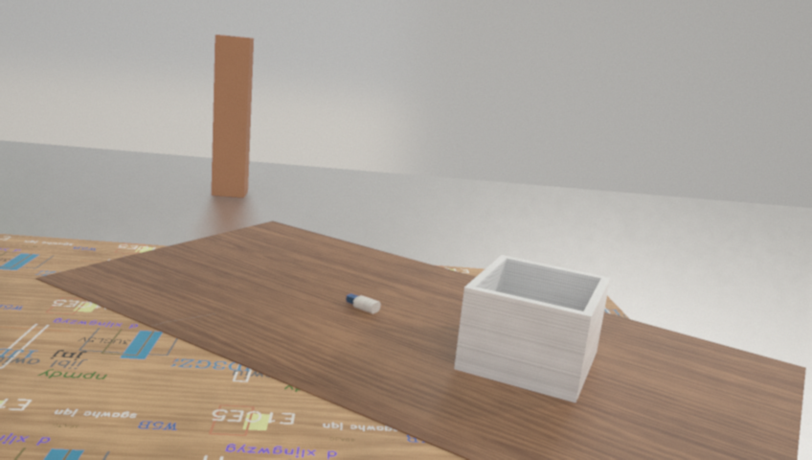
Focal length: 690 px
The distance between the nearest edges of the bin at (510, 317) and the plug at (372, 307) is 10.3 cm.
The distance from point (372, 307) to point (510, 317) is 16.5 cm.
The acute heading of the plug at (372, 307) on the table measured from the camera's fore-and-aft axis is 58°.
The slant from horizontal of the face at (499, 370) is 90°.
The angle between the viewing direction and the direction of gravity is 75°.
